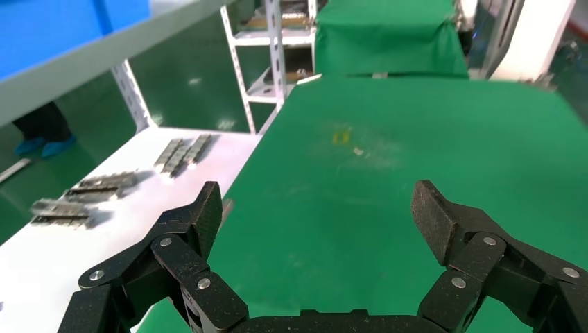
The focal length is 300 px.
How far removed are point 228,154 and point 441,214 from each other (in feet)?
2.329

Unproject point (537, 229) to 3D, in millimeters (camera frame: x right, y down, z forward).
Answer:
(331, 81, 409)

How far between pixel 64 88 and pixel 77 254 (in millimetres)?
465

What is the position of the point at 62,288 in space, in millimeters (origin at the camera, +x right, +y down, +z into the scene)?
(-404, 205, 518)

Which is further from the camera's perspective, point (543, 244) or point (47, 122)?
point (47, 122)

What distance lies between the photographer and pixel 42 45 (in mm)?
221

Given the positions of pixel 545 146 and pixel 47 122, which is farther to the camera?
pixel 47 122

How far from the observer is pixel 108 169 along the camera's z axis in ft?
2.559

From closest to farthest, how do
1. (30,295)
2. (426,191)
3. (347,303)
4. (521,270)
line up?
1. (521,270)
2. (426,191)
3. (347,303)
4. (30,295)

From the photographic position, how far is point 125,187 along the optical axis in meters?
0.715

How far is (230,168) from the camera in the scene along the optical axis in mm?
751

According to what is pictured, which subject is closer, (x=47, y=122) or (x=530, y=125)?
(x=530, y=125)

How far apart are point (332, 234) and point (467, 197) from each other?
0.737 ft

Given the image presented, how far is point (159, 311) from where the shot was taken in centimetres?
35.9

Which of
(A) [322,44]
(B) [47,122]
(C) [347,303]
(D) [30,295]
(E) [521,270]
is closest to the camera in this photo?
(E) [521,270]

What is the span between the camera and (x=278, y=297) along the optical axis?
13.98 inches

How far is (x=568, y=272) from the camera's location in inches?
3.58

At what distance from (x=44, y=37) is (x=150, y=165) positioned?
0.593 meters

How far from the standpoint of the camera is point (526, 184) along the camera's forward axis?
0.477 meters

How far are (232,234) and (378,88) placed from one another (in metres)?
0.545

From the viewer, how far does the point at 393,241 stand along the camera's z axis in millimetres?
411

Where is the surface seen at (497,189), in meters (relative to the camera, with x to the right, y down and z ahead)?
(0.321, 0.031, 0.474)

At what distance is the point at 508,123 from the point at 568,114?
0.428 ft
